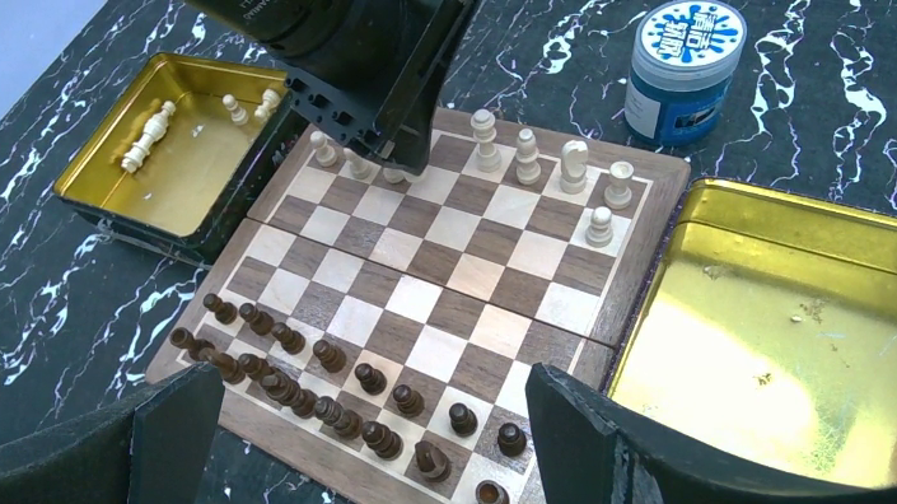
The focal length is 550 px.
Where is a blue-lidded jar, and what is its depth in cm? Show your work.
Pixel: (692, 32)
Edge pixels: (632, 62), (729, 81)
Apparent size = sqrt((729 - 632)^2 + (81 - 62)^2) = 99 px
Physical size ≈ 6.1 cm
Distance = focal length * physical size / apparent size = 550 * 6.1 / 99 = 33.9 cm
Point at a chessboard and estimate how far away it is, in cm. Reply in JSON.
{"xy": [440, 276], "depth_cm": 36.6}
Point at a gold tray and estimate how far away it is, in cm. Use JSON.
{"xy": [778, 362], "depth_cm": 31.2}
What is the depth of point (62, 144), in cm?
57.4
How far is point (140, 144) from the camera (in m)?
0.513
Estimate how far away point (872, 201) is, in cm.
34.3
